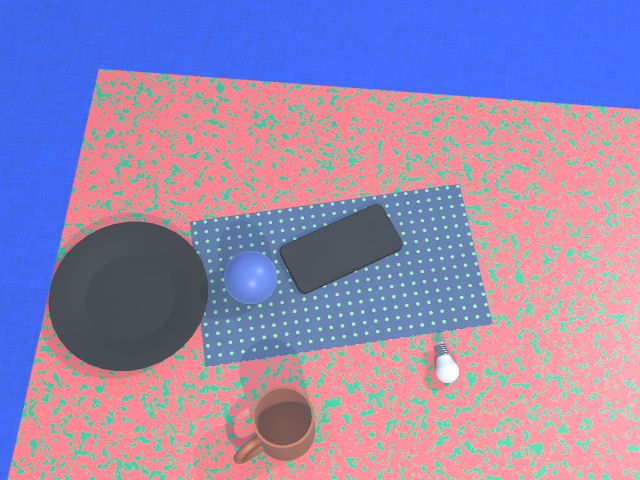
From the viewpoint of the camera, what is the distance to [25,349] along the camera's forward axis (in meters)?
1.922

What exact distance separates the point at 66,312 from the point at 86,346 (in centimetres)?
5.4

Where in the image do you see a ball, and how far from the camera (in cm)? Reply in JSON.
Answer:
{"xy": [250, 277], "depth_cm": 114.3}

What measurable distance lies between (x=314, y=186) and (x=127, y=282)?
27.9cm

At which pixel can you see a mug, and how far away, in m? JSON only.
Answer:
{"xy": [280, 426], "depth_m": 1.131}

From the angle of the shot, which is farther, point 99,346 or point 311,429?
point 99,346

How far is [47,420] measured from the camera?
3.739ft

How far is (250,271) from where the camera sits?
1.144m

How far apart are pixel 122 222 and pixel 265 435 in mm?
338

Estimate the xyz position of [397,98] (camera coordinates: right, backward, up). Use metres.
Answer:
(0.109, -1.320, 0.200)

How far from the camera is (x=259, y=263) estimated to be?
3.778ft

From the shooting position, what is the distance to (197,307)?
1.182m

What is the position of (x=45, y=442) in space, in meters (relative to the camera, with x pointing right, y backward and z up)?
(-0.331, -1.129, -0.244)

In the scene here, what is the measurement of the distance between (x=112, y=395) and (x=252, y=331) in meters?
0.189

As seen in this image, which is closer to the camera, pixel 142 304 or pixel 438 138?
pixel 142 304

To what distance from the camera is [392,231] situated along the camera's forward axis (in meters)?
1.228

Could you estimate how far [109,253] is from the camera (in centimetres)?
121.9

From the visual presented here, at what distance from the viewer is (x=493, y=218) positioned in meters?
1.244

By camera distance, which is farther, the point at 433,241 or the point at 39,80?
the point at 39,80
